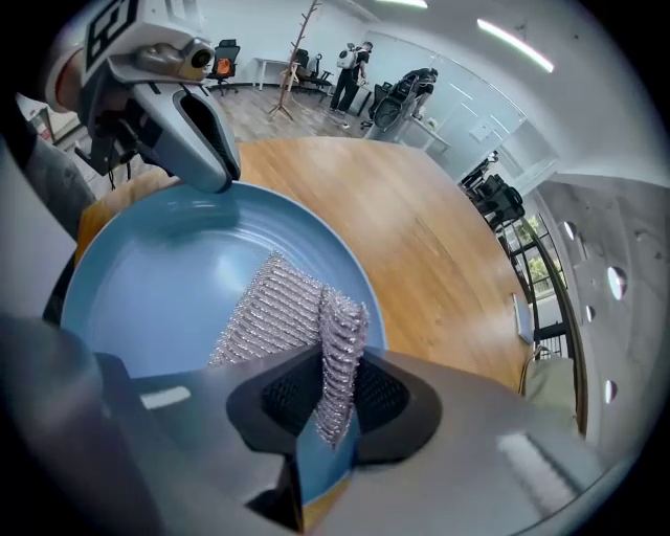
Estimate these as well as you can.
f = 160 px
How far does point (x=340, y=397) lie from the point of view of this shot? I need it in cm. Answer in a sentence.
Point (x=340, y=397) sits about 7.7 centimetres away.

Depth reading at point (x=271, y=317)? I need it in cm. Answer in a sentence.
I'd estimate 11.1 centimetres.

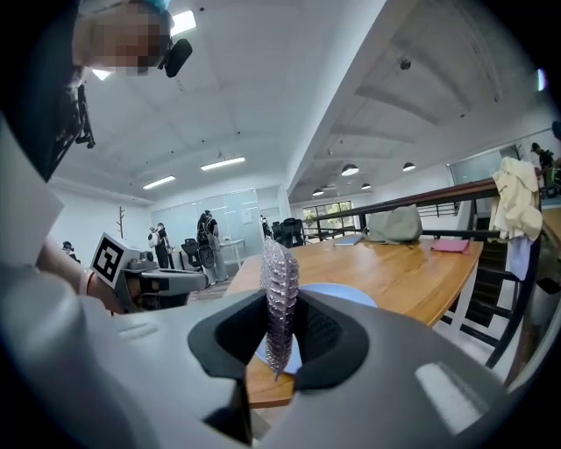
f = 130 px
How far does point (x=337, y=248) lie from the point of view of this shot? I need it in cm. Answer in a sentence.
Point (x=337, y=248) sits about 77.5 centimetres away.

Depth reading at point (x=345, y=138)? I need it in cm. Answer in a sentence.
I'd estimate 366.8 centimetres.

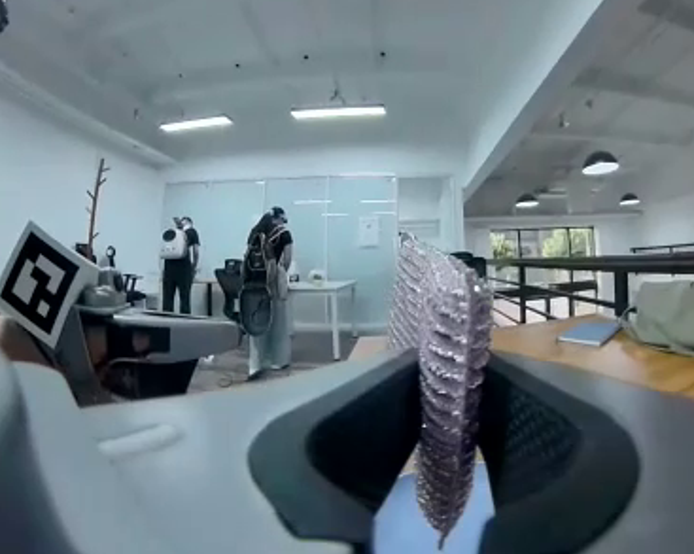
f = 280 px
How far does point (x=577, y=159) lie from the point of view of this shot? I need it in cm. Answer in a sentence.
Point (x=577, y=159) sits about 404.3 centimetres away.

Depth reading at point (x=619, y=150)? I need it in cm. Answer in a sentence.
I'd estimate 350.7 centimetres.

